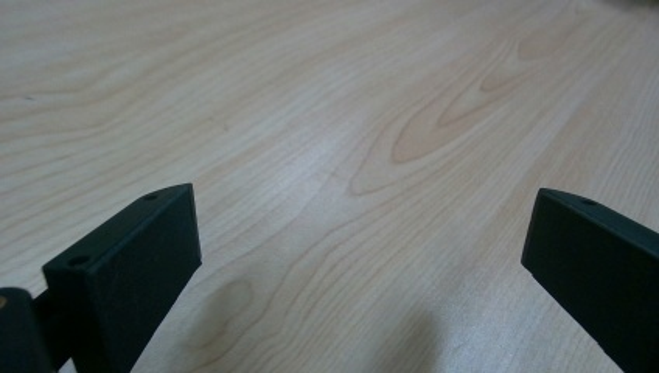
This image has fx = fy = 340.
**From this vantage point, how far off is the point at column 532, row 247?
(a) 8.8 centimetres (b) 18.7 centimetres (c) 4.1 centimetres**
a

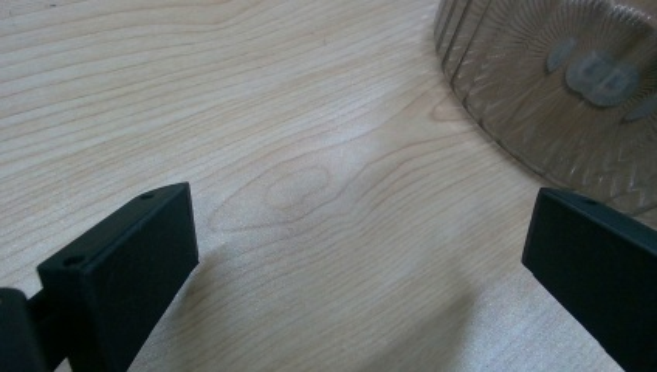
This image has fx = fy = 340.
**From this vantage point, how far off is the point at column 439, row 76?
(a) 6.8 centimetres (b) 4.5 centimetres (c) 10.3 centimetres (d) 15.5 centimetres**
d

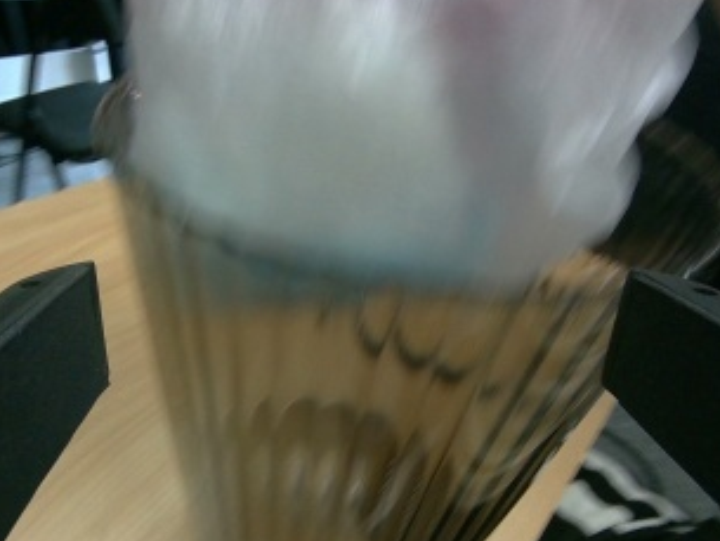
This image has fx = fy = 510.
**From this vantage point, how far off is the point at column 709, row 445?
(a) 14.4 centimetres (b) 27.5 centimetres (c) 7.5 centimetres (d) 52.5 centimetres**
c

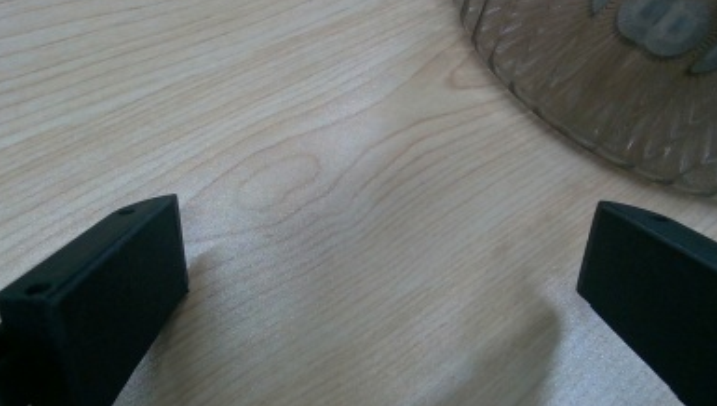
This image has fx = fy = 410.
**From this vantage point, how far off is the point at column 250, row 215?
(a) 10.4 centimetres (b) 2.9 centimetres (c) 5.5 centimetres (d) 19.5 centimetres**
a

